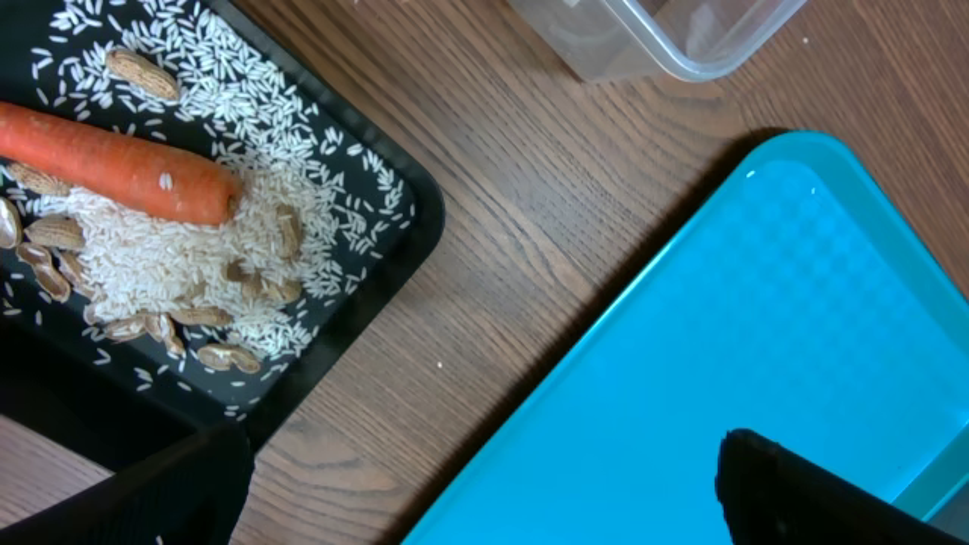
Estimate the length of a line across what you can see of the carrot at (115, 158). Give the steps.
Actual span ≈ 2.6 cm
Endpoints: (106, 195), (122, 135)
Apparent span = √((122 − 106)² + (195 − 135)²) = 62 px
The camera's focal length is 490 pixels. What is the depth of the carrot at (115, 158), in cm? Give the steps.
Depth = focal length × actual span / apparent span = 490 × 2.6 / 62 = 20.5 cm
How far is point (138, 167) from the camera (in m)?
0.196
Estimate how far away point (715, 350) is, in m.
0.299
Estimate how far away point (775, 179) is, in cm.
28.0
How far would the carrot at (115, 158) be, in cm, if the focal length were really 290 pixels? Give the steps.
Depth = focal length × actual span / apparent span = 290 × 2.6 / 62 = 12.2 cm
